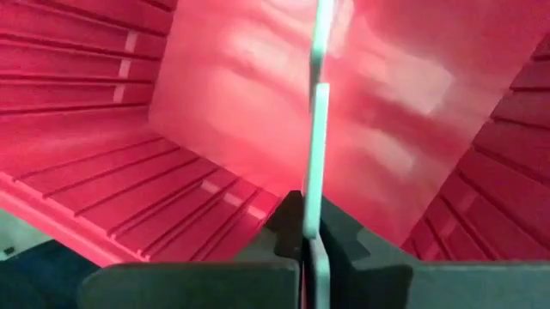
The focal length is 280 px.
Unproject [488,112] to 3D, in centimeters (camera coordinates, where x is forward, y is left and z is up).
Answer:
(20.5, -15.7, 3.2)

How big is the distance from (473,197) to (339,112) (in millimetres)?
113

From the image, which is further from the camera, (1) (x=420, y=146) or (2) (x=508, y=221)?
(1) (x=420, y=146)

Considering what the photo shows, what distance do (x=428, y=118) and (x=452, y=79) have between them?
32 mm

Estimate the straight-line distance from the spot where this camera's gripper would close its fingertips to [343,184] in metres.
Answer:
0.138

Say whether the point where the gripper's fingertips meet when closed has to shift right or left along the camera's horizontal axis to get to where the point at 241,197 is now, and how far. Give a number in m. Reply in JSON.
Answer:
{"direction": "left", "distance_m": 0.041}

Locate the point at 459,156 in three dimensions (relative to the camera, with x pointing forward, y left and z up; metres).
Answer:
(0.215, -0.141, -0.001)

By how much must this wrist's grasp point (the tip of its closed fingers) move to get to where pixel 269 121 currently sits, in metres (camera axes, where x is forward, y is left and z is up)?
(0.132, 0.018, 0.048)

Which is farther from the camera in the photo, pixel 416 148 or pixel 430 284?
pixel 416 148

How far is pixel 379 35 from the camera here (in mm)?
214

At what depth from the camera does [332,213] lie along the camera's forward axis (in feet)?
0.275

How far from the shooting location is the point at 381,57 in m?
0.216

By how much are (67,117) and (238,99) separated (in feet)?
0.424

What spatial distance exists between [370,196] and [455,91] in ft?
0.341

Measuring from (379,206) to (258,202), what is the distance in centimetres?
10.3

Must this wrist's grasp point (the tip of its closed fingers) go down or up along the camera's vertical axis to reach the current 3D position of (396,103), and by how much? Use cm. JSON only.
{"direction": "up", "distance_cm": 5.9}

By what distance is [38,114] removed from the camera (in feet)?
0.610

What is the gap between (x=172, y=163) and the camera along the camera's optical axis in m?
0.237

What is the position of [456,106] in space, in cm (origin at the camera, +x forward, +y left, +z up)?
(20.9, -13.6, 3.7)

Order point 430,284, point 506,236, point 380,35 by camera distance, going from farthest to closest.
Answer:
point 380,35, point 506,236, point 430,284

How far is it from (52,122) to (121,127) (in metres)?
0.054

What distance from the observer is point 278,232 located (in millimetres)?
71

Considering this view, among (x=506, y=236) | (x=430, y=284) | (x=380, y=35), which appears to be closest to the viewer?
(x=430, y=284)

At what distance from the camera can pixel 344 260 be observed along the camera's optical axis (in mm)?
61

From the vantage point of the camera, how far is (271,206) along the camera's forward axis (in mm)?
238

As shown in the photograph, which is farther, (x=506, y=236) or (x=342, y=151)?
(x=342, y=151)

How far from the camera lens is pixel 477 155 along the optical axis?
0.200 m
